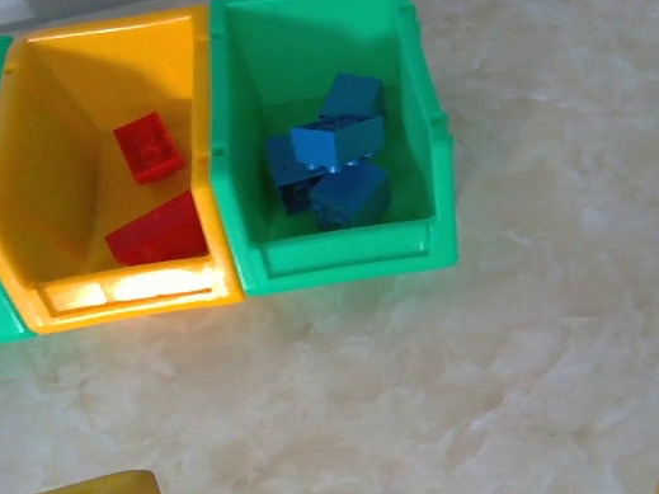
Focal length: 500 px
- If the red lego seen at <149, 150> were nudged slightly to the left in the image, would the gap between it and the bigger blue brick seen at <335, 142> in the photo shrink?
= no
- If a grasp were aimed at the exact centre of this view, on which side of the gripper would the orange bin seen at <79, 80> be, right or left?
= left
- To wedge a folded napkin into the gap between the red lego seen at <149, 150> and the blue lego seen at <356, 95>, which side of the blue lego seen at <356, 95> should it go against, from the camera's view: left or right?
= left
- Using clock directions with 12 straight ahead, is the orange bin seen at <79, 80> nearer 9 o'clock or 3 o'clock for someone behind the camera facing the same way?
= 9 o'clock
